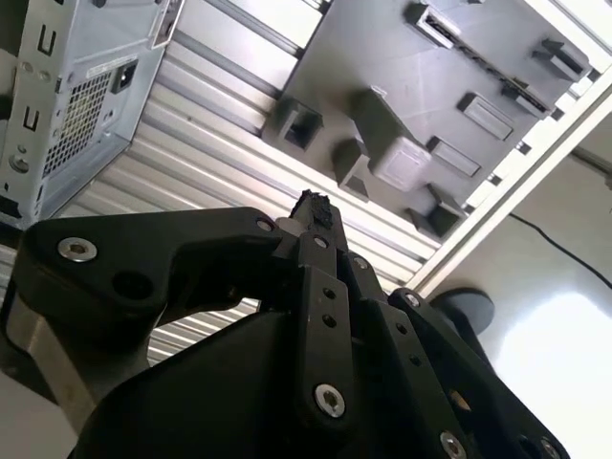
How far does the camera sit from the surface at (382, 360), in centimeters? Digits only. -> 8.3
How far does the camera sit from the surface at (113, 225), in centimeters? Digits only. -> 8.0
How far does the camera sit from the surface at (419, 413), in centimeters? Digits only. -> 6.7
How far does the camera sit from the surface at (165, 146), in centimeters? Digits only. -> 35.7
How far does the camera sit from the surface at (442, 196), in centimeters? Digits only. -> 36.5
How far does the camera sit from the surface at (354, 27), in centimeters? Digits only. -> 30.4
